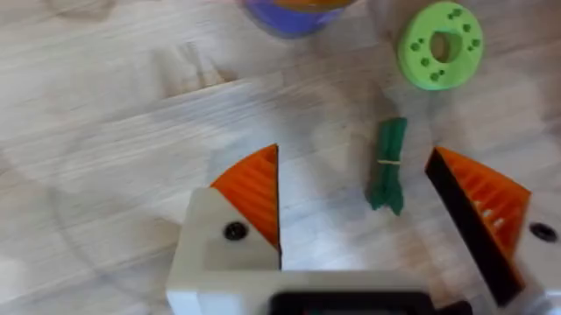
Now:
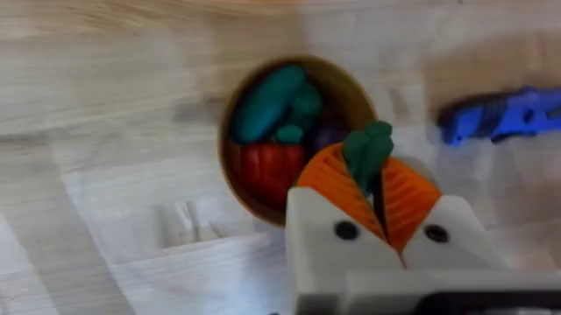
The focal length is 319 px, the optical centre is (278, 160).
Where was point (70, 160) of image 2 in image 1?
[43, 7]
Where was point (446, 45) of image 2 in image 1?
out of view
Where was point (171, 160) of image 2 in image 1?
[159, 0]
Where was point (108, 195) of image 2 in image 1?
[94, 44]
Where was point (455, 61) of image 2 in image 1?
out of view
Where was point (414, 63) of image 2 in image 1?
out of view
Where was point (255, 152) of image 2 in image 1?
out of view
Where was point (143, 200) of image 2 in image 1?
[135, 47]
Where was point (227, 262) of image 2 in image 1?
[239, 106]
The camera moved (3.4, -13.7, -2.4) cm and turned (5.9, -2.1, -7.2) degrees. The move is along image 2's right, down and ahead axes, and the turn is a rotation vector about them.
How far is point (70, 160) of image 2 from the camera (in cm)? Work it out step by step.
Match in image 1: (43, 7)
Lens distortion: small
With the camera's turn undone = (43, 7) rotated by (-5.9, 2.1, 7.2) degrees = (88, 24)
Shift in y = 24 - 160 = -136 px
Pixels from centre = 24 - 160 = -136 px
Depth = (focal length * move down - pixels from centre * move ahead) / shift = (319 * (-13.7) - (-136) * (-2.4)) / (-136) = (-4370.3 - 326.4) / (-136) = -4696.7 / (-136) = 34.5 cm
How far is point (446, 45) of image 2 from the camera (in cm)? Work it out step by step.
Match in image 1: out of view, so can't triangulate
Depth ≈ 41.0 cm
